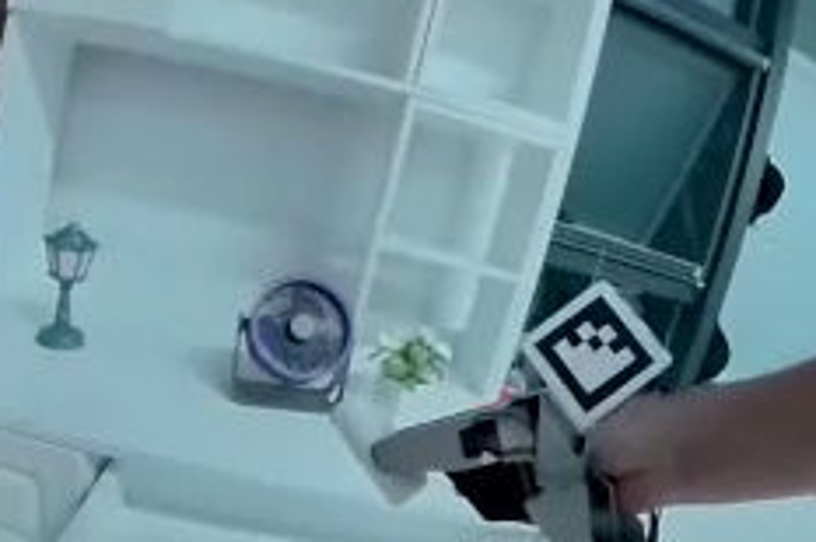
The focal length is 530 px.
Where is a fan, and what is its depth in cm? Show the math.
Pixel: (292, 340)
Opposite edges: (240, 336), (348, 349)
Span in the image = √((348 - 240)² + (349 - 336)²) = 109 px
Actual span ≈ 15.7 cm
Distance from the camera = focal length · actual span / span in the image = 530 · 15.7 / 109 = 76.3 cm
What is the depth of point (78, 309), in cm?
89.7
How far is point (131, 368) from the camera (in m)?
0.754
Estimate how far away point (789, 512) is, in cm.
164.1
